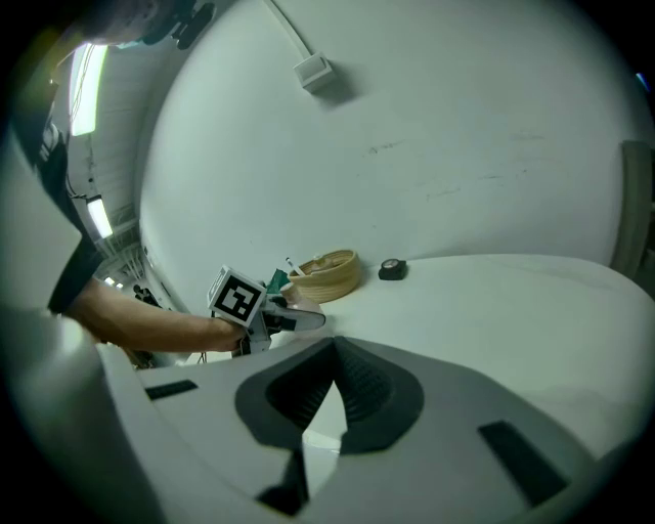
Distance of the surface at (427, 159) from the lens, in centimeters? Return JSON.
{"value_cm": 29.0}
whether the surface at (299, 119) is farther from the viewer than the surface at (220, 226)
Return JSON.
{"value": false}
Is the surface at (252, 346) set back farther from the camera than the surface at (428, 186)? Return JSON.
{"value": false}
Tell me the distance from the viewpoint to the surface at (319, 296). In centimeters, please. Return JSON.
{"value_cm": 40.7}
Depth reading at the surface at (396, 280), in centimeters? Return JSON.
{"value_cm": 36.9}
What's the spatial distance between the surface at (220, 226) and the surface at (428, 186), in centimeters? Return JSON.
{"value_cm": 85.3}
